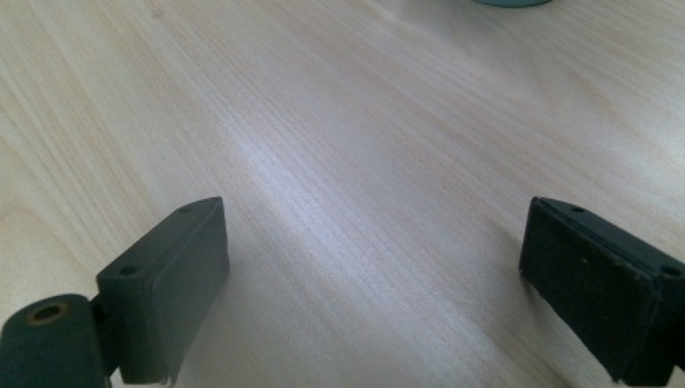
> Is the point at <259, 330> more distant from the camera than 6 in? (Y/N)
N
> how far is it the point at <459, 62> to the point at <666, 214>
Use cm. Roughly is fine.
About 9 cm
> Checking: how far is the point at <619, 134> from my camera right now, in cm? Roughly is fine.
About 12 cm
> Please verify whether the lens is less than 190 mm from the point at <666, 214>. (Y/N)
Y
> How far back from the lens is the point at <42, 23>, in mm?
About 156 mm
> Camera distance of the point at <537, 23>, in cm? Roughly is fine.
About 15 cm
